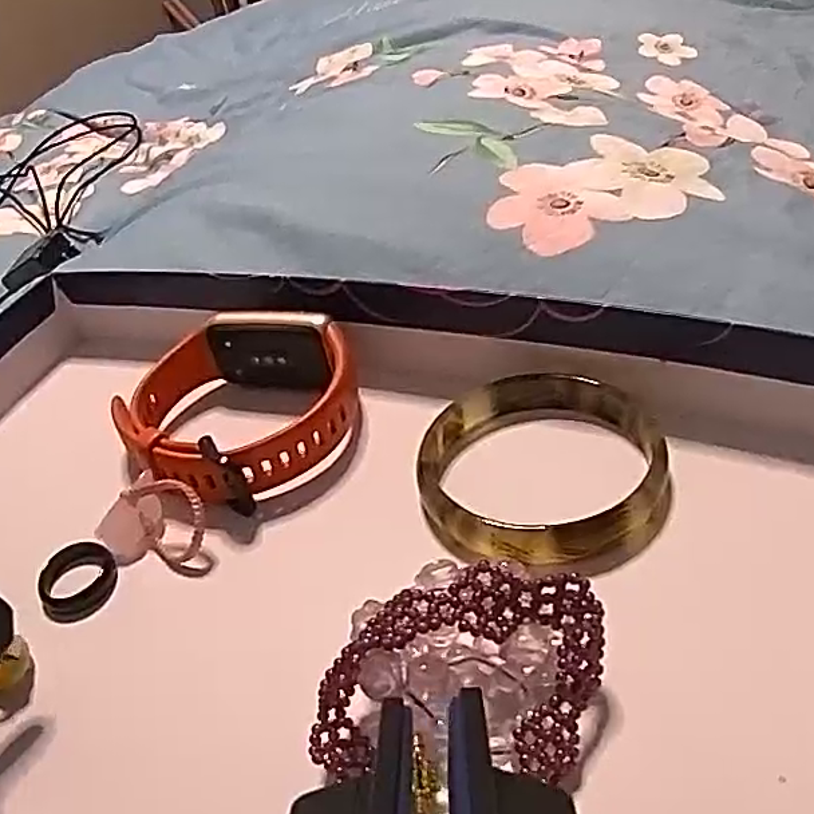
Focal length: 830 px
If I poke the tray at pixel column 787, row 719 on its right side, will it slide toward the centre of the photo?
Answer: yes
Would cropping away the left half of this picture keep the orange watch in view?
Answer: no
